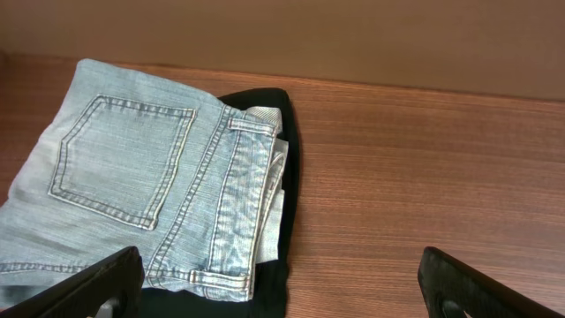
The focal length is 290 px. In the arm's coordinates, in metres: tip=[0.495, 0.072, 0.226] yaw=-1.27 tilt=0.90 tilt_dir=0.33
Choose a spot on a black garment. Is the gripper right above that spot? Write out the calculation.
Black garment: pixel (165, 304)
Spot straight below the gripper: (287, 285)
Error right in the picture ≈ -0.117 m
Error up in the picture ≈ -0.019 m
Picture right, in the arm's axes = (cos(yaw), sin(yaw)) = (cos(-1.27), sin(-1.27)) = (0.296, -0.955)
Picture up, in the arm's axes = (-sin(yaw), cos(yaw)) = (0.955, 0.296)
Move = error right × picture right + error up × picture up = -0.117 × (0.296, -0.955) + (-0.019) × (0.955, 0.296) = (-0.053, 0.106) m
Target = tip + move = (0.495, 0.072) + (-0.053, 0.106) = (0.442, 0.178) m
Distance to move = √((-0.053)² + 0.106²) = 0.119 m
Lined up (within 0.02 m)? 0.119 ≥ 0.02, so no
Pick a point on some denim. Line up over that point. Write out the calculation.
Denim: pixel (150, 175)
Spot straight below the gripper: (287, 285)
Error right in the picture ≈ -0.135 m
Error up in the picture ≈ 0.096 m
Picture right, in the arm's axes = (cos(yaw), sin(yaw)) = (cos(-1.27), sin(-1.27)) = (0.296, -0.955)
Picture up, in the arm's axes = (-sin(yaw), cos(yaw)) = (0.955, 0.296)
Move = error right × picture right + error up × picture up = -0.135 × (0.296, -0.955) + 0.096 × (0.955, 0.296) = (0.052, 0.157) m
Target = tip + move = (0.495, 0.072) + (0.052, 0.157) = (0.547, 0.229) m
Distance to move = √(0.052² + 0.157²) = 0.165 m
Lined up before the move (within 0.02 m)? 0.165 ≥ 0.02, so no
